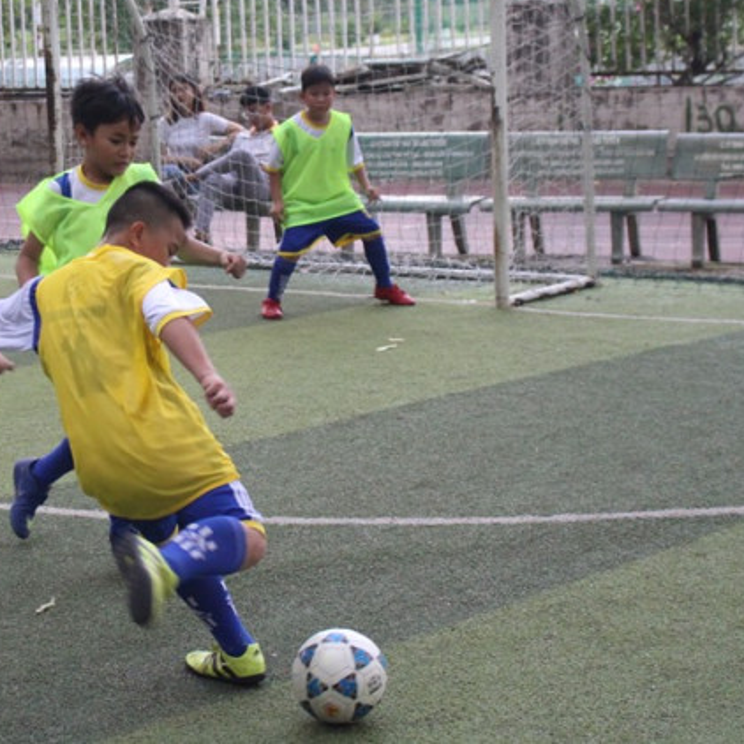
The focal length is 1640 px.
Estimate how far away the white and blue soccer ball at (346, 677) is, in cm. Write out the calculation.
Opposite edges: (339, 627), (339, 725)
Actual span ≈ 23.7 cm
Span in the image = 725 − 627 = 98 px
Depth = focal length × actual span / span in the image = 1640 × 23.7 / 98 = 396.6 cm
